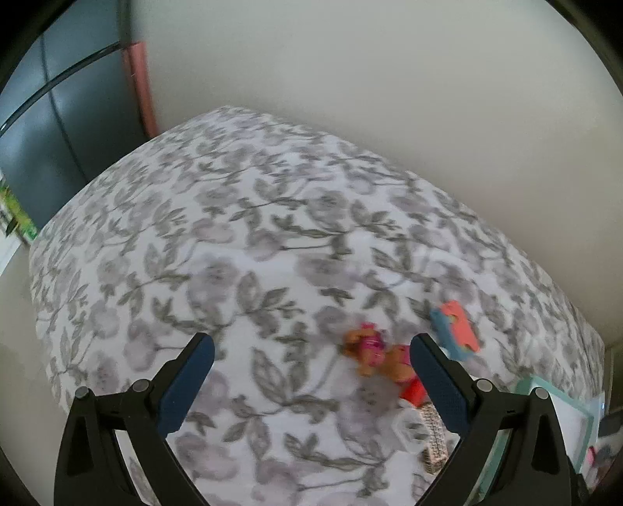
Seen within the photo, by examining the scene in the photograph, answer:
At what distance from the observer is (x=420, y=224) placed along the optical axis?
0.33m

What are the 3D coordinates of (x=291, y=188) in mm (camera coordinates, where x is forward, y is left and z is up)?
(351, 29, 120)

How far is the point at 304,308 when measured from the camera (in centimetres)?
24.7

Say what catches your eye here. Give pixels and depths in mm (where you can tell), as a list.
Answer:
- dark cabinet (58, 117)
- pink doll (374, 354): 201 mm
- flowered bedspread (253, 234): 298 mm

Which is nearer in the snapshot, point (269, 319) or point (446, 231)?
point (269, 319)

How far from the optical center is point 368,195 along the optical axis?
0.35 meters

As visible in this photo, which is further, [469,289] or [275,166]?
[275,166]

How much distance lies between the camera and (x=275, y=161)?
0.39 metres

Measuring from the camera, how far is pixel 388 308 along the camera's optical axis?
0.828 ft

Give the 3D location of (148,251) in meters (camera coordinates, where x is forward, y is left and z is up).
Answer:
(0.274, 0.221, 0.022)

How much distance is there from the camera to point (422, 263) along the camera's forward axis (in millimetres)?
287

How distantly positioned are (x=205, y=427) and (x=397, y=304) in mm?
239

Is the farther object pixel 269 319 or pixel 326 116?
pixel 326 116

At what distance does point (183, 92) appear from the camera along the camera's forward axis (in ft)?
2.26

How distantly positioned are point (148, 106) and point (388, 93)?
1344 millimetres

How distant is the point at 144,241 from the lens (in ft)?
0.93

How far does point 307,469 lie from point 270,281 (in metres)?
0.20

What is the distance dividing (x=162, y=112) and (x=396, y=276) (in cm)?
136.8
